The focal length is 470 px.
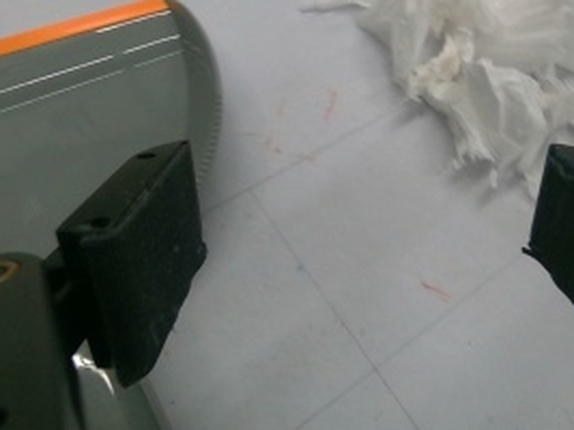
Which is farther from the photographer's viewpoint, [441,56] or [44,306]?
[441,56]

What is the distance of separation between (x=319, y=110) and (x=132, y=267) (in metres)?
0.161

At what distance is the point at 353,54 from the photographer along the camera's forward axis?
0.785 feet

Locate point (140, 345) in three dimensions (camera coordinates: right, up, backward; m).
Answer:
(-0.025, -0.022, -0.082)

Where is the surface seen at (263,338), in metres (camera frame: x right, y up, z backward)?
(-0.008, -0.046, -0.177)

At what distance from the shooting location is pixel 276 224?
0.197 meters

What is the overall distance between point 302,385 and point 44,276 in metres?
0.117

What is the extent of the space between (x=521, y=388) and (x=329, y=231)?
0.320ft

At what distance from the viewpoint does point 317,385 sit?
17.1 centimetres

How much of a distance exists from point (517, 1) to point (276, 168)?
0.150 m

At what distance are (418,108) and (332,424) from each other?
150 mm

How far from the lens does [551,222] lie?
94 millimetres

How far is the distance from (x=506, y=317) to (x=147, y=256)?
154 millimetres

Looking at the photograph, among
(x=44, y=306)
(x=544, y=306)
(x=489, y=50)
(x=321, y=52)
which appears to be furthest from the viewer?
(x=321, y=52)

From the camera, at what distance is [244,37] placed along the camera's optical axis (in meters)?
0.240

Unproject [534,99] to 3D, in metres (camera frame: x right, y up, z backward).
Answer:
(0.103, 0.048, -0.184)

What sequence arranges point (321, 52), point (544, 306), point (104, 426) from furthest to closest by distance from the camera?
point (321, 52) → point (544, 306) → point (104, 426)

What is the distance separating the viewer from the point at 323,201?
0.203m

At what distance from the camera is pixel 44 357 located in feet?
0.198

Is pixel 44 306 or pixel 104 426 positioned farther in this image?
pixel 104 426

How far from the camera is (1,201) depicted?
0.198 meters

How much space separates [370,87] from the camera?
0.231 m

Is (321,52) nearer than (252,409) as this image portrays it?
No
